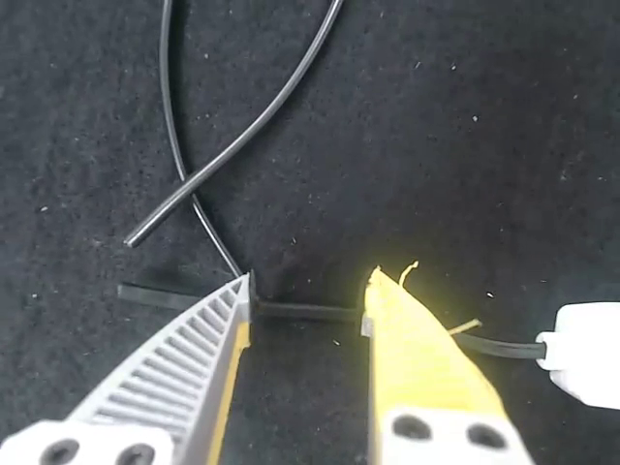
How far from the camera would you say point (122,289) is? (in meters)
Point (122,289) sits about 0.139 m away.

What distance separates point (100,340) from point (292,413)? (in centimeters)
I get 6.6 cm.

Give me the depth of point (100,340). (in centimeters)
Around 14.1 cm.

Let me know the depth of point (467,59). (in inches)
About 5.6 in from the camera.

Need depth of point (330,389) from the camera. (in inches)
It's 5.8 in away.

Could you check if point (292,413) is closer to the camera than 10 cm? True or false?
False

